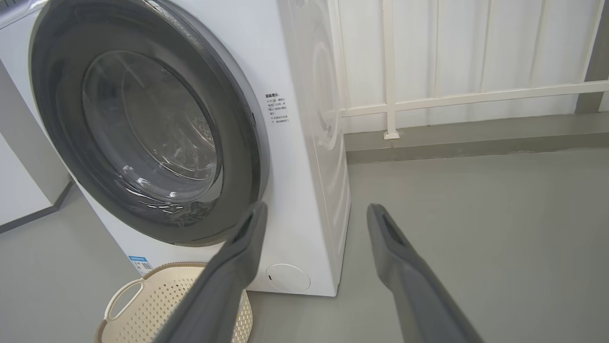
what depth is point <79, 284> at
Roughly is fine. 79cm.
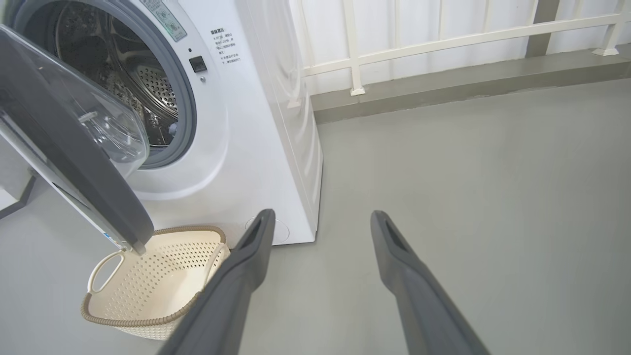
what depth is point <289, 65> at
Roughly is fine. 52cm.
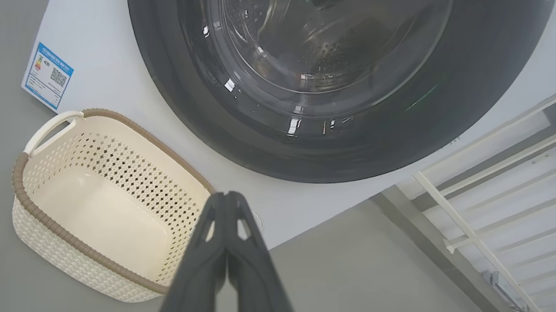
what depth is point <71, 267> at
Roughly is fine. 34cm.
